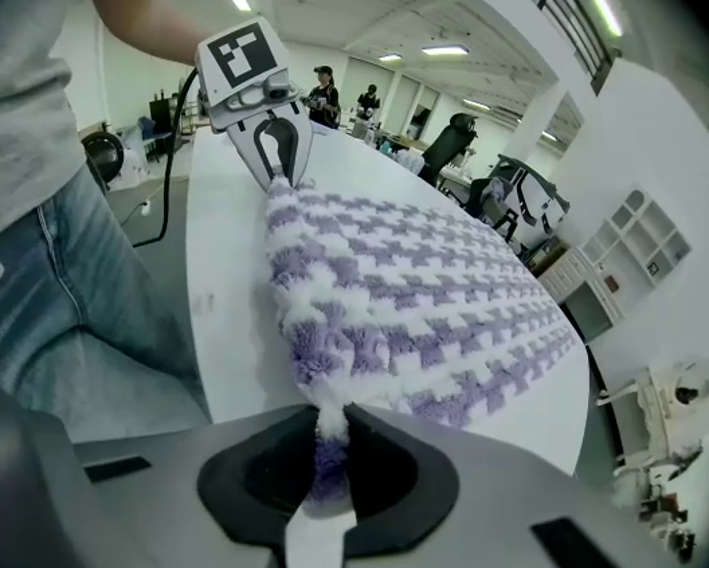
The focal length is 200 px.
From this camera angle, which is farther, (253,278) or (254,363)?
(253,278)

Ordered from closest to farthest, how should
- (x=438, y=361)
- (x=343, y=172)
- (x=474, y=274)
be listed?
1. (x=438, y=361)
2. (x=474, y=274)
3. (x=343, y=172)

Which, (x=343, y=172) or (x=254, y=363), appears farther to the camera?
(x=343, y=172)

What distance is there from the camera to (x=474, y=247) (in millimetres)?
348

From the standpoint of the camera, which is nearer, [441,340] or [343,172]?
[441,340]

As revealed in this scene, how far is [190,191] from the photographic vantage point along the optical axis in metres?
0.235

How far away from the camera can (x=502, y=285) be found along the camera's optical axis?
0.293 meters

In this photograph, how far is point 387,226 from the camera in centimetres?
27.5

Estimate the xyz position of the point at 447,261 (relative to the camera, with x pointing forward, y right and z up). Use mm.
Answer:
(270, 127, 32)

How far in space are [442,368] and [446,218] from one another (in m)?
0.331

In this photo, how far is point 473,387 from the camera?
0.149 m

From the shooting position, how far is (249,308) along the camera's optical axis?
0.140 m

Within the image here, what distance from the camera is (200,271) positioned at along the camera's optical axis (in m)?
0.150

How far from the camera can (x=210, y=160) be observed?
33.1 centimetres

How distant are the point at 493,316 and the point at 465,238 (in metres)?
0.185

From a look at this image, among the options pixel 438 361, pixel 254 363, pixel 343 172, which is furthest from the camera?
pixel 343 172

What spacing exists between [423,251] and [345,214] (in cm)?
11.1

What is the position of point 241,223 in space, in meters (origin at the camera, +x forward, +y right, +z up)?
(0.206, -0.125, 0.070)

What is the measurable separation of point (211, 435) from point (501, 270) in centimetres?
42.7

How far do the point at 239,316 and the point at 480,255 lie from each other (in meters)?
0.369

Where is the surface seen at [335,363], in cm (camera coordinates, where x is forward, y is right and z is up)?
(10.5, -1.0, -4.3)

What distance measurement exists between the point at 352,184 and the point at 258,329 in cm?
31.4

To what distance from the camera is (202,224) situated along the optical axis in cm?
18.9
